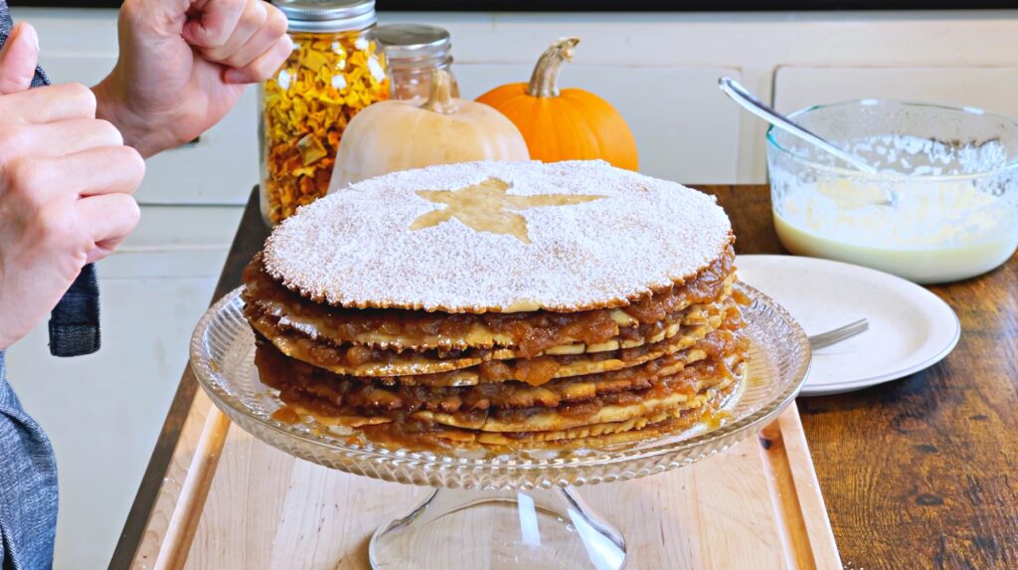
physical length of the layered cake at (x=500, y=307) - 0.22 m.
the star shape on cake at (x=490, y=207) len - 0.09 m.
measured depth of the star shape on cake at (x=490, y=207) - 0.80 m.
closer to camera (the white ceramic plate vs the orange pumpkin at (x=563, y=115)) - The white ceramic plate.
